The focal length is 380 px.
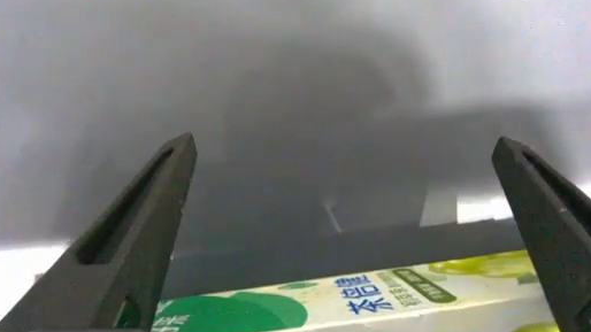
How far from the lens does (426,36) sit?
15.6cm

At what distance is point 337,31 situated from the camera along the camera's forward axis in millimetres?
157

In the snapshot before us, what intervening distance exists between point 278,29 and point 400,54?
0.172ft

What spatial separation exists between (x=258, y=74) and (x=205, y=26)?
2.9cm

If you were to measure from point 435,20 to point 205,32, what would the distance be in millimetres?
97

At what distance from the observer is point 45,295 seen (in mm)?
72

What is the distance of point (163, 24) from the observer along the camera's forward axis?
0.516 feet

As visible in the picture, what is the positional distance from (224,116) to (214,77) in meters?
0.017

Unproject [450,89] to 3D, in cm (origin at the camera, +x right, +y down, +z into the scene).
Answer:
(6.6, -3.3, 15.6)

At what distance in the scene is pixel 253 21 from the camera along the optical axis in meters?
0.158

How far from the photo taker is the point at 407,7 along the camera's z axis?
0.157 meters

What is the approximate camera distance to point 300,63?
0.519 feet

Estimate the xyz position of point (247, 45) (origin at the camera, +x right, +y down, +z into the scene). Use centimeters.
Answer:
(-2.0, -5.0, 15.8)

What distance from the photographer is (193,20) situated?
0.516 feet

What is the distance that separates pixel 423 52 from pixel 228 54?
0.082 metres

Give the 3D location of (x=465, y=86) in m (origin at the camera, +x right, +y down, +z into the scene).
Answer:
(0.072, -0.034, 0.155)

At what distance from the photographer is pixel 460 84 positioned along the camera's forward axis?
15.5 centimetres
